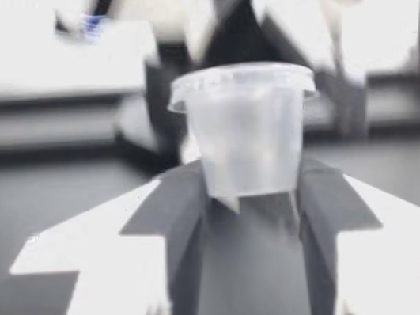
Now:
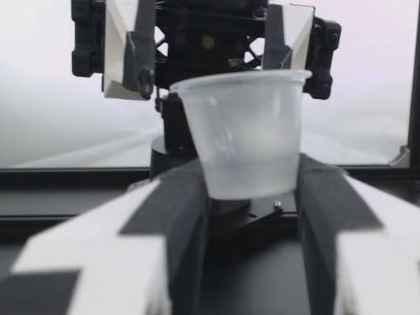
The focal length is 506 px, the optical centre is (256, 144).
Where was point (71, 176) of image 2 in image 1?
[67, 104]
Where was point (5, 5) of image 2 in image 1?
out of view
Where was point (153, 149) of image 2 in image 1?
[147, 65]
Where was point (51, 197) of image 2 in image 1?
[47, 125]
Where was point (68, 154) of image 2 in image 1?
[64, 84]
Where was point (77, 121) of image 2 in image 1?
[69, 48]
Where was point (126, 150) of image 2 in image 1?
[124, 77]
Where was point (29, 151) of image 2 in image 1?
[24, 83]
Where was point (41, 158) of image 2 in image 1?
[37, 90]
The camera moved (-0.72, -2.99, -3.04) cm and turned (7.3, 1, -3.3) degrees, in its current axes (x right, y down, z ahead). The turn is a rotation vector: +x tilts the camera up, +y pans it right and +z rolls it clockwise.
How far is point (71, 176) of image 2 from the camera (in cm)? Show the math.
Same point in image 1: (67, 104)
Lens distortion: small
With the camera's turn undone = (67, 104) rotated by (-7.3, -1, 3.3) degrees = (58, 157)
Shift in y = 157 − 176 = -19 px
Pixels from centre = 157 − 144 = 13 px
Depth = (focal length × move down − pixels from centre × move ahead) ÷ shift = (506 × (-2.99) − 13 × (-3.04)) ÷ (-19) = (-1512.94 − (-39.52)) ÷ (-19) = -1473.42 ÷ (-19) = 77.5 cm
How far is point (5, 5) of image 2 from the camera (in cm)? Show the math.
Same point in image 1: out of view, so can't triangulate
Estimated depth ≈ 81.5 cm
